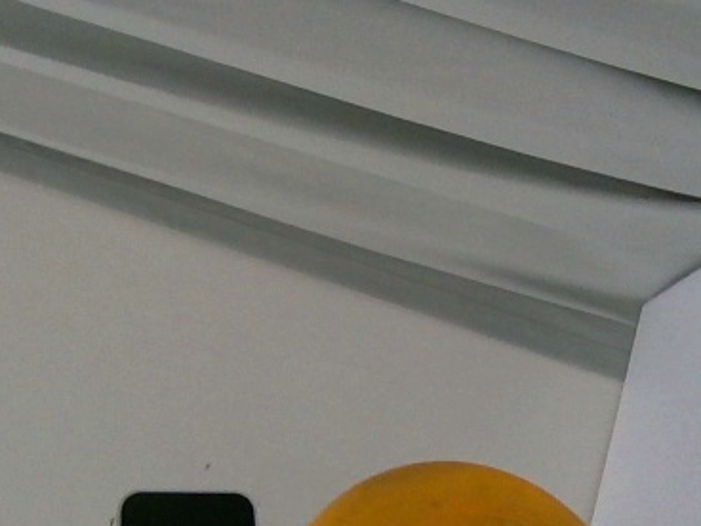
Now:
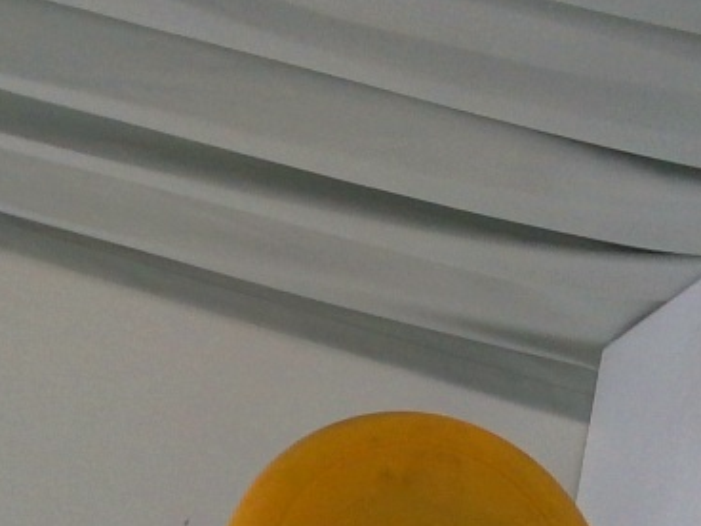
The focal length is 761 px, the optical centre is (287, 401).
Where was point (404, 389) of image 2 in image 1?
[433, 339]
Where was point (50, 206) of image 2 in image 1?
[74, 135]
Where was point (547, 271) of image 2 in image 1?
[592, 219]
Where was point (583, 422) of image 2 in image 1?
[618, 379]
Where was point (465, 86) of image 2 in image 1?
[524, 9]
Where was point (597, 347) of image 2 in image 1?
[637, 303]
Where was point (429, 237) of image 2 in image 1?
[470, 178]
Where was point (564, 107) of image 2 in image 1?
[630, 35]
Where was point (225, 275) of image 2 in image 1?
[253, 214]
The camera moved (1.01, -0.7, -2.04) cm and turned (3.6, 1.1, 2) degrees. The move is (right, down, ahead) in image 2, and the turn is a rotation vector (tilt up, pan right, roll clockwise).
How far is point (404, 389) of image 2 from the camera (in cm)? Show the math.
In image 1: (433, 339)
Lens distortion: small
Without the rotation = (433, 339) rotated by (-3.6, -1.1, -2) degrees = (416, 382)
Shift in x = 416 - 404 = 12 px
Pixels from centre = 416 - 287 = 129 px
Depth = (focal length * move right - pixels from centre * move ahead) / shift = (761 * 1.01 - 129 * (-2.04)) / 12 = (768.61 - (-263.16)) / 12 = 1031.77 / 12 = 86.0 cm
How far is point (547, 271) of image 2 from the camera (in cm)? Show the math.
In image 1: (592, 219)
Lens distortion: small
Without the rotation = (592, 219) rotated by (-3.6, -1.1, -2) degrees = (566, 260)
Shift in x = 566 - 547 = 19 px
Pixels from centre = 566 - 287 = 279 px
Depth = (focal length * move right - pixels from centre * move ahead) / shift = (761 * 1.01 - 279 * (-2.04)) / 19 = (768.61 - (-569.16)) / 19 = 1337.77 / 19 = 70.4 cm
